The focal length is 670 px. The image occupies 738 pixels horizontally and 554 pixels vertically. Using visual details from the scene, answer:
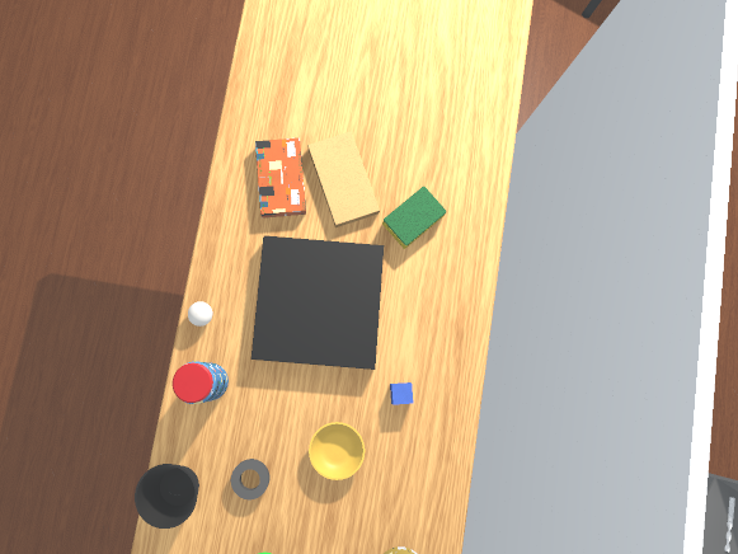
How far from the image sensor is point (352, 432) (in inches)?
41.88

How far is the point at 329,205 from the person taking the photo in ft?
3.642

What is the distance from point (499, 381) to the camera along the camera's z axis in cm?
160.2

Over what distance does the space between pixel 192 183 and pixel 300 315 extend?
112.8cm

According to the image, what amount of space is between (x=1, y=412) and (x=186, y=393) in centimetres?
130.5

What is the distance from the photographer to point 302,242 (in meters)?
1.087

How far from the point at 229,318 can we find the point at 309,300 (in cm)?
14.0

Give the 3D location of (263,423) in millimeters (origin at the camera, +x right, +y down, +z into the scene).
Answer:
(-171, 237, 1074)

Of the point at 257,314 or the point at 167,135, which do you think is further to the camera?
the point at 167,135

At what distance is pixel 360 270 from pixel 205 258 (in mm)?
262

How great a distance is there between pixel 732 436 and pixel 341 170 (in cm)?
158.4

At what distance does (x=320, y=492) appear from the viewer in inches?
41.90

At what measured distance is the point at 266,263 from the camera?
1.078 m

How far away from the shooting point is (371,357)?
1067 mm

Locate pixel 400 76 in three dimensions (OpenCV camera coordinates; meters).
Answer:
(0.055, -0.353, 1.173)

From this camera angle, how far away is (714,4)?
856 mm

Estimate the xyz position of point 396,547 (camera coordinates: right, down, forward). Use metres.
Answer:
(0.042, 0.422, 1.054)

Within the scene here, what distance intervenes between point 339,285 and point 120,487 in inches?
48.01

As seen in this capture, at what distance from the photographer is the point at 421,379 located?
43.29 inches
